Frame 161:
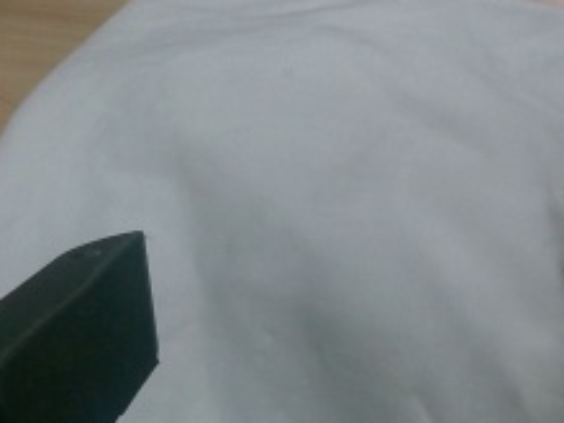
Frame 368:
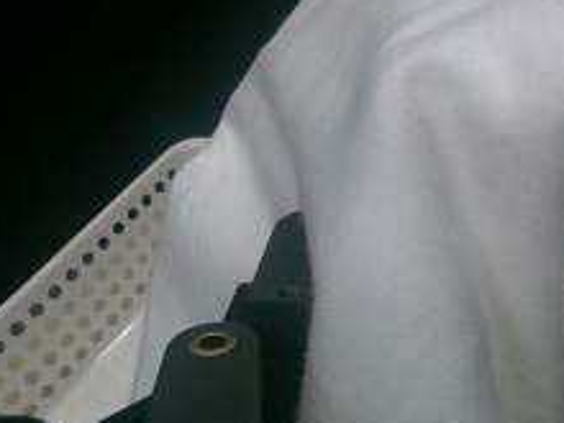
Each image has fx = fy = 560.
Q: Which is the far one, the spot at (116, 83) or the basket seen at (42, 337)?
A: The spot at (116, 83).
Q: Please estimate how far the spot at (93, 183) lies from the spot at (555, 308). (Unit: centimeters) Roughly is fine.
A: 61 cm.
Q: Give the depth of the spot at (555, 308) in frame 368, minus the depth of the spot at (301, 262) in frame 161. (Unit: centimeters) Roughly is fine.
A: -7 cm.
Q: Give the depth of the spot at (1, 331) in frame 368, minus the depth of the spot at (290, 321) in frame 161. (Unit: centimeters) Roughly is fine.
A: 20 cm.
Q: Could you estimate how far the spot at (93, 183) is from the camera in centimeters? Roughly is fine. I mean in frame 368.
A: 63 cm.
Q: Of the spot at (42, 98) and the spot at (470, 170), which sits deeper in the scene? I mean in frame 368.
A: The spot at (42, 98).
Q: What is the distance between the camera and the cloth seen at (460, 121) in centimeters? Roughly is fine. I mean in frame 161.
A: 16 cm.
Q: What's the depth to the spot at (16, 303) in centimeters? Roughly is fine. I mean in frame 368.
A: 34 cm.
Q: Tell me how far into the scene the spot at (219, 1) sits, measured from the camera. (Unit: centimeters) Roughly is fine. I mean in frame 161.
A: 23 cm.
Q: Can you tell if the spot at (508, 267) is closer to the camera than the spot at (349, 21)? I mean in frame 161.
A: Yes.
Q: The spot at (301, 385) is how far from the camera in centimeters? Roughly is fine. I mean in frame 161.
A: 13 cm.
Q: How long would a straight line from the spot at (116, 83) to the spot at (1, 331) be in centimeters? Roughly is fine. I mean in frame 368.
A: 36 cm.
